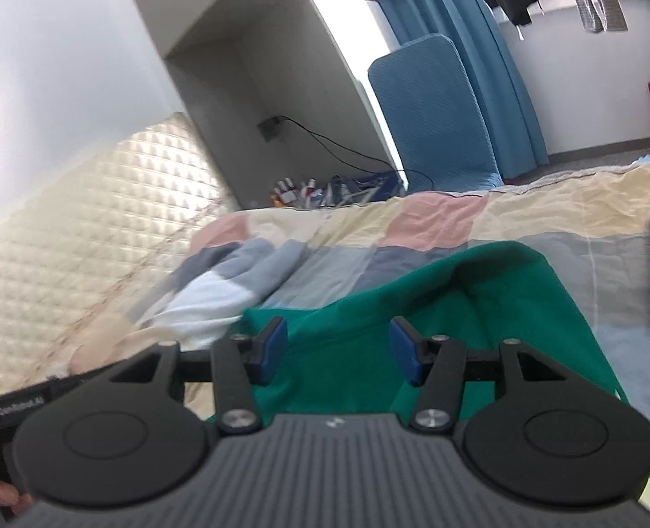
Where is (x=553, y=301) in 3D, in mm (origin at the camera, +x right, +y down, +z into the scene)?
(178, 31, 212)

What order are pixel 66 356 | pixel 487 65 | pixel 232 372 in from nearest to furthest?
pixel 232 372 < pixel 66 356 < pixel 487 65

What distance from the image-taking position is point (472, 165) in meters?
1.109

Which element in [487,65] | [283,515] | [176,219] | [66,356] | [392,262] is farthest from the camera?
[487,65]

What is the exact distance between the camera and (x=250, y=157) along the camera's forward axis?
140.0 centimetres

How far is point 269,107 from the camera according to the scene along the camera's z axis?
145.1 centimetres

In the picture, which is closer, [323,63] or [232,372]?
[232,372]

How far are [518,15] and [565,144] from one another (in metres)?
1.346

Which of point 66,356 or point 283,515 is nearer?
point 283,515

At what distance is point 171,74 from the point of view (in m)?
1.098

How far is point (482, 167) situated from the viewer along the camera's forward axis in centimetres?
108.5

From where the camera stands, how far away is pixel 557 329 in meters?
0.199

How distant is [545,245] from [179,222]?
1055 mm

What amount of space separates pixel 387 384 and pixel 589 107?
2236 mm

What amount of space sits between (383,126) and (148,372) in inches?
54.91

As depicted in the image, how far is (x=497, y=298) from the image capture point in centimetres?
26.0

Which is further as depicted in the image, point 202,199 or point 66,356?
point 202,199

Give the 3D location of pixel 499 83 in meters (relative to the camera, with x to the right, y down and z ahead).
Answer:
(1.022, -1.058, 1.525)

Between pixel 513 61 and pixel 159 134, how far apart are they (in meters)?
1.903

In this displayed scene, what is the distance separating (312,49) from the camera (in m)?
1.169

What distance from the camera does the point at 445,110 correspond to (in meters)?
1.055

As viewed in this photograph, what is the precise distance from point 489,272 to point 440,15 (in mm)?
1980

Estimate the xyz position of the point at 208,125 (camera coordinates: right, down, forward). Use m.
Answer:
(-0.498, -0.578, 1.242)
